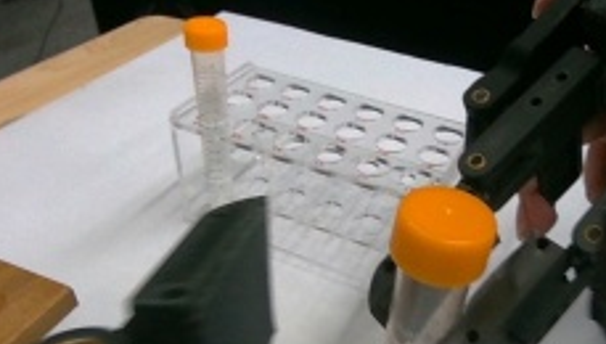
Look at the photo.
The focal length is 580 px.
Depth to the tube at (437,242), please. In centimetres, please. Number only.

10.8

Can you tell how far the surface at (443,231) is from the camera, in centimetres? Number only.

10.9

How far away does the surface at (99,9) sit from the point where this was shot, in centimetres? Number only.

151.8

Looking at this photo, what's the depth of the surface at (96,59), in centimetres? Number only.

59.3

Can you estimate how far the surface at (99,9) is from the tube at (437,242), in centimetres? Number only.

155.6

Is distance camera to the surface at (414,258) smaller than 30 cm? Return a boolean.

true

